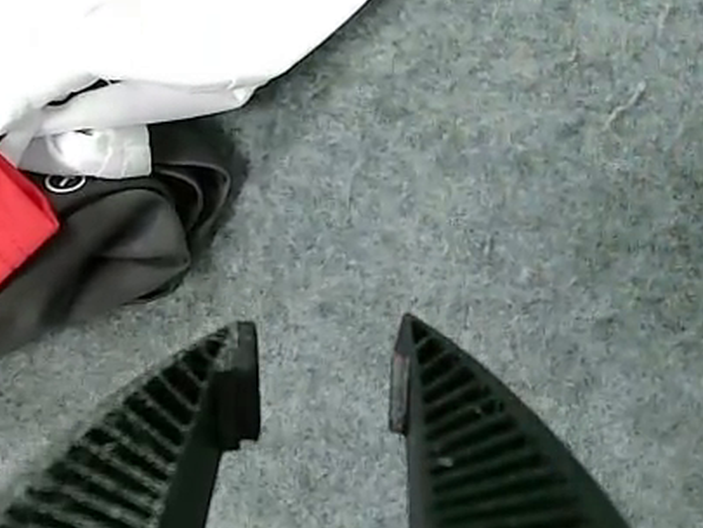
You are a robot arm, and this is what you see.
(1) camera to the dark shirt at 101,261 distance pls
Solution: 24.9cm
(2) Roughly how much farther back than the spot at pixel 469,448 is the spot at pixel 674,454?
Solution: 16.5cm
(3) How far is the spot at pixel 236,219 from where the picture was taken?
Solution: 28.1cm
